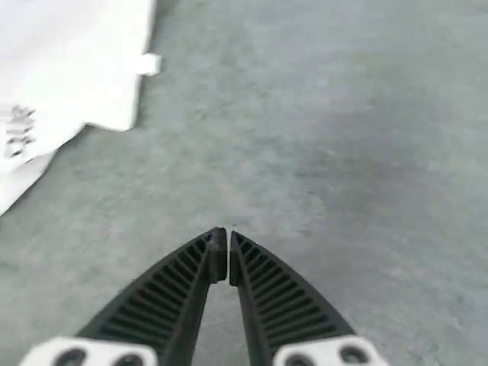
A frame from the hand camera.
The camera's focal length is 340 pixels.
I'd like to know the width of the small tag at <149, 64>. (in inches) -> 0.7
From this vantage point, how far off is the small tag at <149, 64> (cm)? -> 27.4
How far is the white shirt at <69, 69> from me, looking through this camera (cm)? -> 26.2
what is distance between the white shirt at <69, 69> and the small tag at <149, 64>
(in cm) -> 5.9
